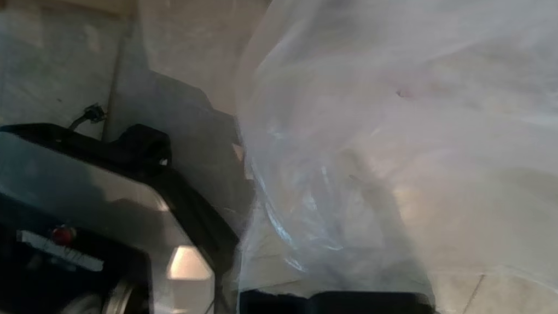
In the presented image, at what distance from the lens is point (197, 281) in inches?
19.76

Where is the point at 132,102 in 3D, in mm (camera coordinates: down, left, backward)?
(-108, 290, -702)

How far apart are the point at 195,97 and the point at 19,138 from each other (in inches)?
11.43

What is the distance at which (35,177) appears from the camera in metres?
0.488

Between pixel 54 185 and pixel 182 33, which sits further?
pixel 182 33

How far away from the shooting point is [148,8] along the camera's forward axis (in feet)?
2.142

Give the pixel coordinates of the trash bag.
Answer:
[425, 138]

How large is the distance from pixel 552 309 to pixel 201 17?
844mm

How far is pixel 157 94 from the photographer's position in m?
0.690

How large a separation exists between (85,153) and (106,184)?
55 millimetres

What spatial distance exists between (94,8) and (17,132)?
23.4 cm

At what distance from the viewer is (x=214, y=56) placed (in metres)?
0.654

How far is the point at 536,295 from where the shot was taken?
0.650 m

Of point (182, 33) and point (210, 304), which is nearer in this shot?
point (210, 304)

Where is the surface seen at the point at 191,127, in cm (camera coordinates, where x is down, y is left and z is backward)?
(-5.9, 17.1, -69.3)

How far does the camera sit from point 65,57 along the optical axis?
2.293 feet

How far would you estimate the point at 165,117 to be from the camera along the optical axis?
698mm

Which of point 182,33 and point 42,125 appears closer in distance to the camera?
point 42,125
